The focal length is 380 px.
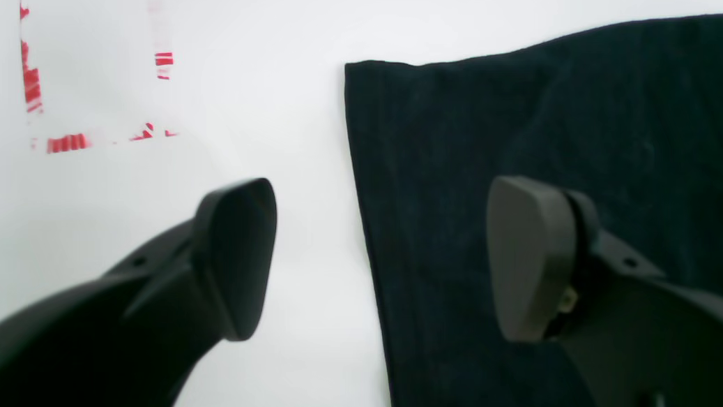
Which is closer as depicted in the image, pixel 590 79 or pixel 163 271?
pixel 163 271

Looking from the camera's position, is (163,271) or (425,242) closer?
(163,271)

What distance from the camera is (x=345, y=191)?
0.647 ft

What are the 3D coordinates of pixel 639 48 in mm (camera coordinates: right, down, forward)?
(135, -75, 176)

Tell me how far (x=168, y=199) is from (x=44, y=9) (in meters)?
0.127

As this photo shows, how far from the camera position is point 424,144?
0.191 m

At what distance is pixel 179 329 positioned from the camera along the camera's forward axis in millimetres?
76

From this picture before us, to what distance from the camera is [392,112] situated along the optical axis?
195 millimetres

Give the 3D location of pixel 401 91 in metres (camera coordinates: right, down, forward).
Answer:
(0.021, -0.057, 0.195)

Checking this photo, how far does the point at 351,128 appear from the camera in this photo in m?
0.198

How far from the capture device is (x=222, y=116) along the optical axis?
209mm

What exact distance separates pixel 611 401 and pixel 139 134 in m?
0.233

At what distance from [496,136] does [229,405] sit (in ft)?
0.652

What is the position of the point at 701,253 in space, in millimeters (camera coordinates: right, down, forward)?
(160, 23, 164)

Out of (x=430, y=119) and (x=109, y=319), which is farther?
(x=430, y=119)

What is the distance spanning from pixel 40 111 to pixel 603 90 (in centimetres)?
29.5

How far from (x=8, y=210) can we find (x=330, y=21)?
0.672 ft

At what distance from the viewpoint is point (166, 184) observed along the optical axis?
0.691ft

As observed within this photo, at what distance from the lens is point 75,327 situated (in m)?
0.058

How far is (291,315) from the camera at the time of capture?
20.0 cm

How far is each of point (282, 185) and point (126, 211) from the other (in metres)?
0.086
